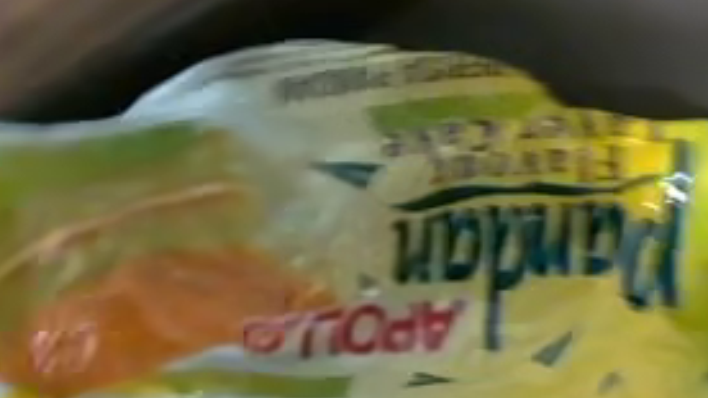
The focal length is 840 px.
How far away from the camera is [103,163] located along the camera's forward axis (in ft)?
0.357

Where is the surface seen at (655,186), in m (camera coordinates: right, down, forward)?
(0.038, -0.002, 0.100)

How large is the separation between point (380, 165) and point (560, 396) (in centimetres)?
3.6

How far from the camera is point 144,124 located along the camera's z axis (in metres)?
0.110

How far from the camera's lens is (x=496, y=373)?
0.102 m

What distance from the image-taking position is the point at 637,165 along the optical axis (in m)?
0.101

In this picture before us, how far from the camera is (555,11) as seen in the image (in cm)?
12.1

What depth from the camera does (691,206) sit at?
3.93 inches

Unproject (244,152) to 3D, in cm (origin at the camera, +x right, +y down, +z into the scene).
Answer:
(-1.3, -0.6, 10.8)

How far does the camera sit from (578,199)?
10.2 centimetres

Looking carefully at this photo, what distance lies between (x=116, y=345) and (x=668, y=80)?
84mm

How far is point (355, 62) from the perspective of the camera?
0.364 feet

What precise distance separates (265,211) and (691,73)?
6.4 cm

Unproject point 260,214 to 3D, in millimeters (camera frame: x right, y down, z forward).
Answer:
(-11, 2, 107)

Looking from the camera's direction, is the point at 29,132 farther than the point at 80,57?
No

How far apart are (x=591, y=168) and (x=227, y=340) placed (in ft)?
0.165

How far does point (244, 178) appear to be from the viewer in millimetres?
108

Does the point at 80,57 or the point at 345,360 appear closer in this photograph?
the point at 345,360

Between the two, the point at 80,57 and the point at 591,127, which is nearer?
the point at 591,127

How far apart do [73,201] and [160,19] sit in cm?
3.8

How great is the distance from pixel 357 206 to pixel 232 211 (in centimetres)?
1.6
